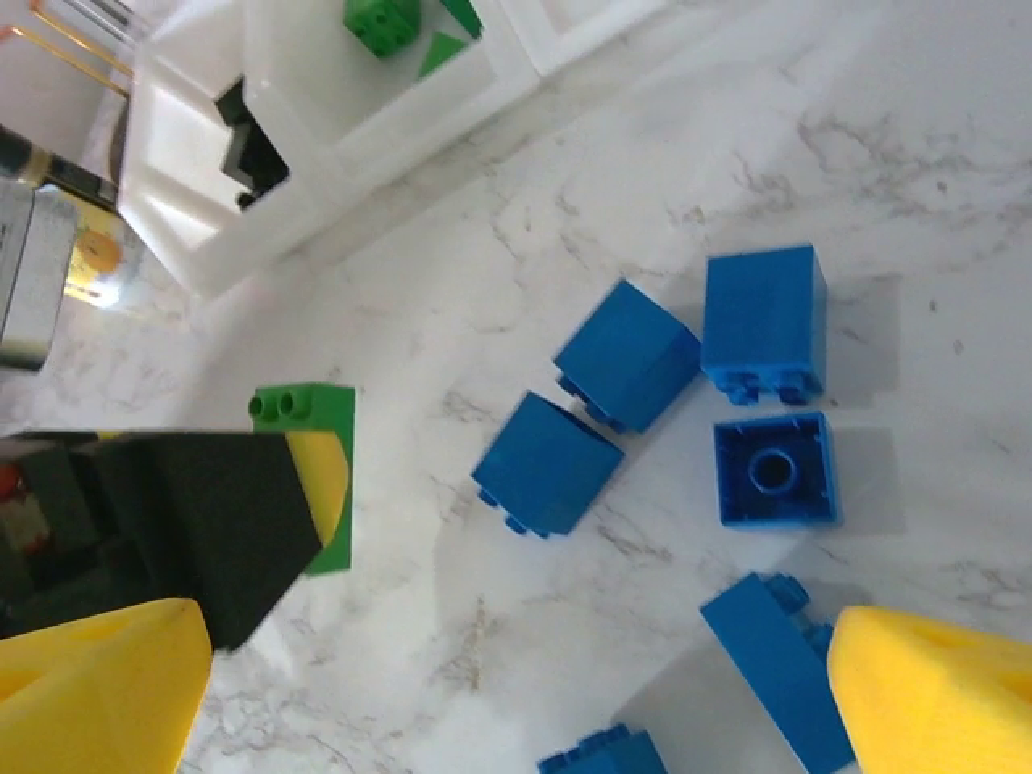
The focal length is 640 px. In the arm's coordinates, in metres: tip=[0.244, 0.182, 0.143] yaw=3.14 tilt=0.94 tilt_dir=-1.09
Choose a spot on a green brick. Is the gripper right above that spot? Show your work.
Green brick: at (300, 407)
Going straight down, the gripper lands at: (717, 636)
Gap right in the image ≈ -0.114 m
Gap up in the image ≈ 0.071 m
Image right, in the arm's axes = (cos(yaw), sin(yaw)) = (cos(3.14), sin(3.14)) = (-1.000, 0.002)
Image up, in the arm's axes = (-sin(yaw), cos(yaw)) = (-0.002, -1.000)
Move = gap right × image right + gap up × image up = -0.114 × (-1.000, 0.002) + 0.071 × (-0.002, -1.000) = (0.114, -0.071) m
Target = tip + move = (0.244, 0.182) + (0.114, -0.071) = (0.358, 0.111) m
Length of the move = √(0.114² + (-0.071)²) = 0.134 m
Lined up (within 0.02 m)? 0.134 ≥ 0.02, so no
